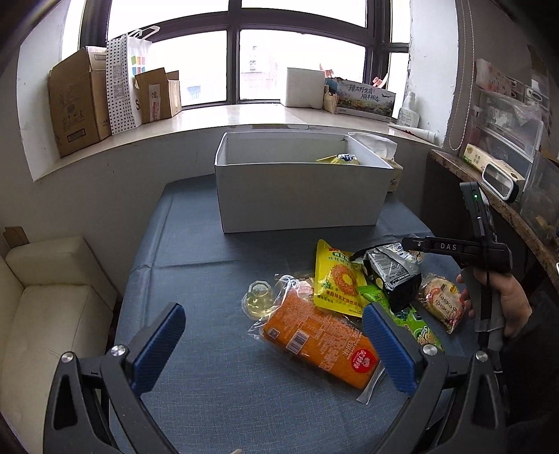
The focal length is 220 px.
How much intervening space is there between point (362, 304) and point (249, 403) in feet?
0.55

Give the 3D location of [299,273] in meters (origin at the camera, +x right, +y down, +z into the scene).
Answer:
(0.033, 0.043, 0.296)

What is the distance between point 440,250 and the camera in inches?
8.34

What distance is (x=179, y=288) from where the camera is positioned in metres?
0.27

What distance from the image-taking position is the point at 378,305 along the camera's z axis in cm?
10.1

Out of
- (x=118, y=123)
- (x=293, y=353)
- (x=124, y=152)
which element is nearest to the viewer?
(x=293, y=353)

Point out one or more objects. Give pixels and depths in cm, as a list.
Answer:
- white box (300, 199): 32.7 cm
- blue table (196, 279): 27.9 cm

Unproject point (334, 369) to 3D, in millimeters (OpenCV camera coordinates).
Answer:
(57, 125, 178)

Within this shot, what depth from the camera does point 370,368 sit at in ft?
0.58

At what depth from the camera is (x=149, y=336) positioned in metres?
0.07

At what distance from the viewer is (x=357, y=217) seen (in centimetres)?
36.8

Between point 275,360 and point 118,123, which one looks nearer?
point 275,360

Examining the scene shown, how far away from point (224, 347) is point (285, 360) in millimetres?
68

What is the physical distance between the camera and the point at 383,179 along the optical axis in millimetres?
318

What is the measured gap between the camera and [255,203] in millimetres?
322

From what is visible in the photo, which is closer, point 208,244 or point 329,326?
point 329,326

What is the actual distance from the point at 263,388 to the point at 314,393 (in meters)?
0.05

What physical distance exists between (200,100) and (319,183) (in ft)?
2.94
